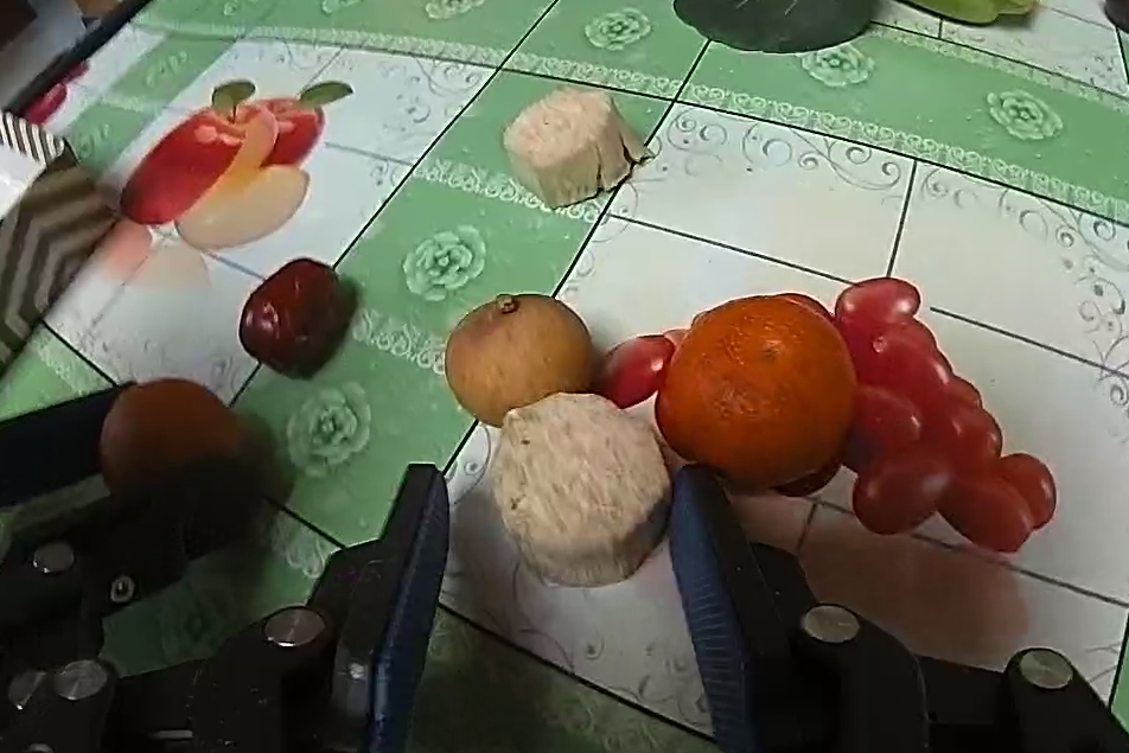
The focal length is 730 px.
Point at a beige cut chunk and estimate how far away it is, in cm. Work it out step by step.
Position in the image: (575, 474)
Edges: (550, 398), (615, 581)
Apparent span = √((615 − 550)² + (581 − 398)²) = 194 px
Physical span ≈ 3.3 cm
Distance from the camera = focal length × physical span ÷ apparent span = 730 × 3.3 ÷ 194 = 12.4 cm
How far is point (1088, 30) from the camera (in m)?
0.19
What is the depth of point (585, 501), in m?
0.11
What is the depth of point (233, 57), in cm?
26.9
